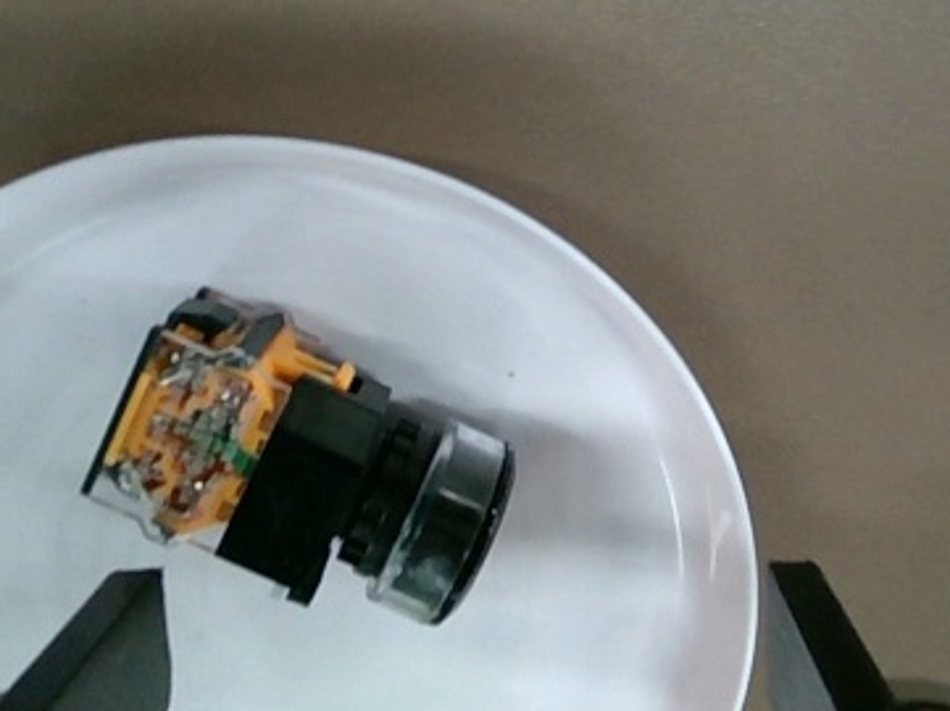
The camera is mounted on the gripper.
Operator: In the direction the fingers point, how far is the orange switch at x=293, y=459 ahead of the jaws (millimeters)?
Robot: 7 millimeters
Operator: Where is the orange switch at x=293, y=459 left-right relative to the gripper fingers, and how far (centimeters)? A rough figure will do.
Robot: 3 centimeters left
